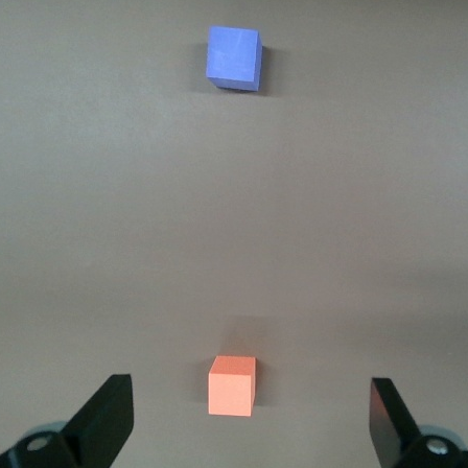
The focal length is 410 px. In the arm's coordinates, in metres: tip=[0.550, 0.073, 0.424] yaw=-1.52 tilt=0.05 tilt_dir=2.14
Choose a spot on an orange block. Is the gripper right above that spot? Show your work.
Orange block: at (233, 372)
Going straight down, the gripper lands at: (284, 237)
Offset right in the picture ≈ -0.075 m
Offset up in the picture ≈ -0.186 m
Picture right, in the arm's axes = (cos(yaw), sin(yaw)) = (cos(-1.52), sin(-1.52)) = (0.051, -0.999)
Picture up, in the arm's axes = (-sin(yaw), cos(yaw)) = (0.999, 0.051)
Move = offset right × picture right + offset up × picture up = -0.075 × (0.051, -0.999) + (-0.186) × (0.999, 0.051) = (-0.190, 0.065) m
Target = tip + move = (0.550, 0.073) + (-0.190, 0.065) = (0.360, 0.138) m
Distance to move = √((-0.190)² + 0.065²) = 0.201 m
Lined up (within 0.02 m)? 0.201 ≥ 0.02, so no
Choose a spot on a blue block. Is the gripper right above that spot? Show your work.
Blue block: at (235, 48)
Going straight down, the gripper lands at: (284, 237)
Offset right in the picture ≈ -0.055 m
Offset up in the picture ≈ 0.241 m
Picture right, in the arm's axes = (cos(yaw), sin(yaw)) = (cos(-1.52), sin(-1.52)) = (0.051, -0.999)
Picture up, in the arm's axes = (-sin(yaw), cos(yaw)) = (0.999, 0.051)
Move = offset right × picture right + offset up × picture up = -0.055 × (0.051, -0.999) + 0.241 × (0.999, 0.051) = (0.238, 0.067) m
Target = tip + move = (0.550, 0.073) + (0.238, 0.067) = (0.788, 0.140) m
Distance to move = √(0.238² + 0.067²) = 0.247 m
Lined up (within 0.02 m)? 0.247 ≥ 0.02, so no
